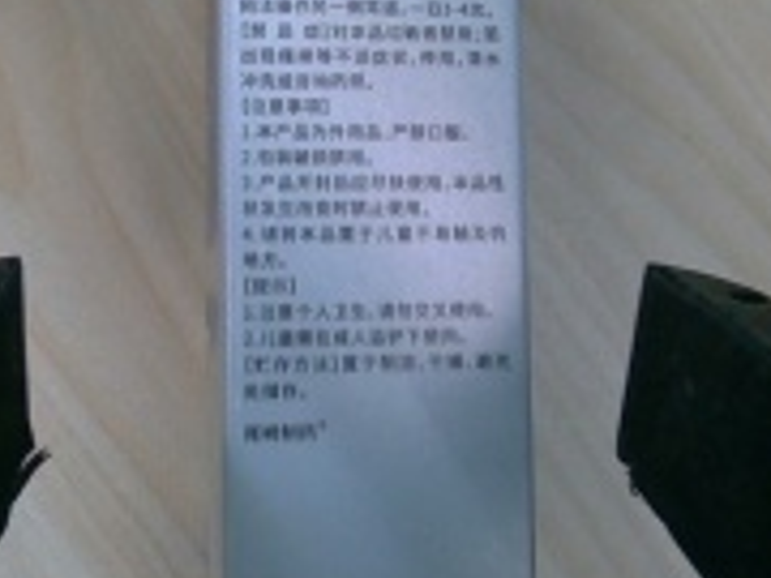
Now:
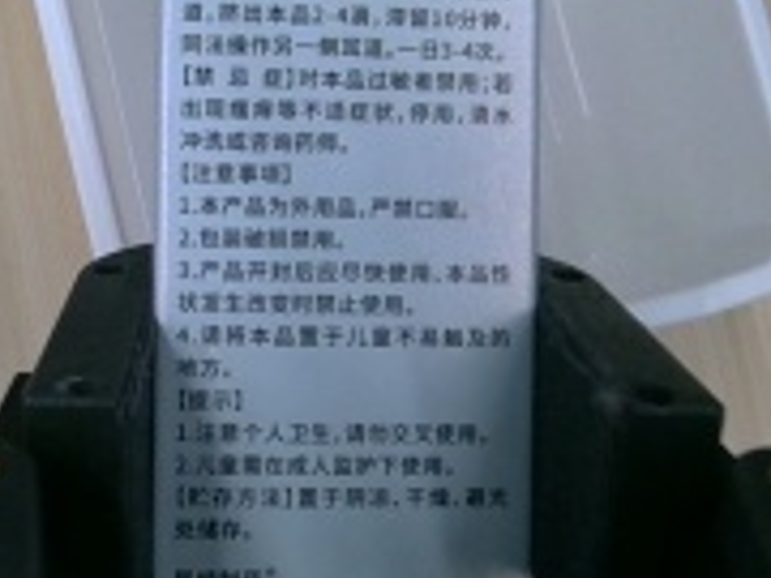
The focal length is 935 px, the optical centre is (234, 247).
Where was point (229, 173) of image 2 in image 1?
moved
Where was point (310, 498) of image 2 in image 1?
moved
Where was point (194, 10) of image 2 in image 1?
moved
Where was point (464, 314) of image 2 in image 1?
moved
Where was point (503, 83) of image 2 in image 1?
moved
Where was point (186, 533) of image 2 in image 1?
moved
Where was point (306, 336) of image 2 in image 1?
moved
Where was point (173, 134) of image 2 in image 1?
moved
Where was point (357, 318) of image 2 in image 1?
moved
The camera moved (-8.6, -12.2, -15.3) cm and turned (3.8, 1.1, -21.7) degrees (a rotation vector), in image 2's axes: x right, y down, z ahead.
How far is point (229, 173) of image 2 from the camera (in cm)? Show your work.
In image 1: it moved, so can't triangulate
Depth ≈ 8.6 cm
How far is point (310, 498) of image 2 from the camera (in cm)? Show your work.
In image 1: it moved, so can't triangulate
Depth ≈ 8.5 cm
